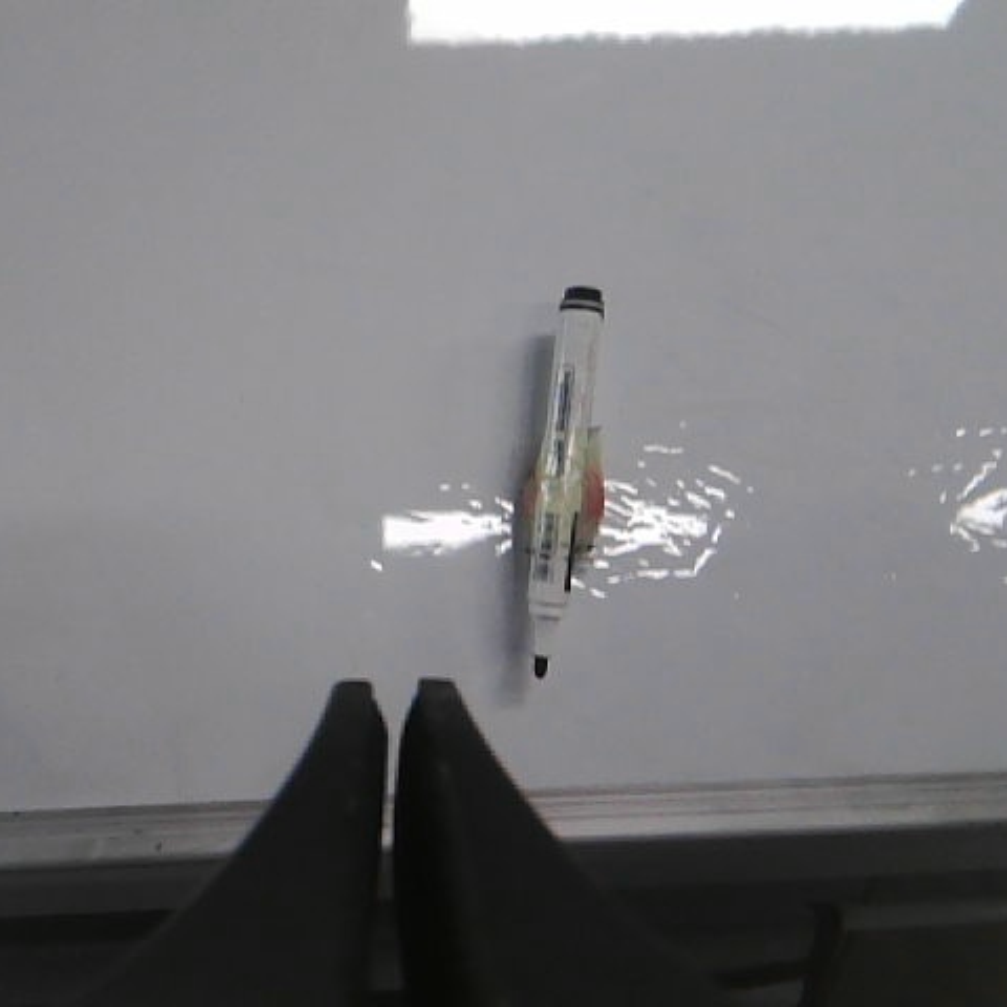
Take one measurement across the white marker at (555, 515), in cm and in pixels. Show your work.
Real size ≈ 13.5 cm
Edge pixels: (539, 676), (580, 288)
Apparent size = √((580 - 539)² + (676 - 288)²) = 390 px
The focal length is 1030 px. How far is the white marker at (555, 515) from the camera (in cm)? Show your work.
Depth = focal length · real size / apparent size = 1030 · 13.5 / 390 = 35.7 cm
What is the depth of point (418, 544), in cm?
36.4
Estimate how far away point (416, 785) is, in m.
0.094
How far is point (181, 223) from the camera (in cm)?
36.2
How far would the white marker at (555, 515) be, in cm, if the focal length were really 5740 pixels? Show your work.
Depth = focal length · real size / apparent size = 5740 · 13.5 / 390 = 198.7 cm
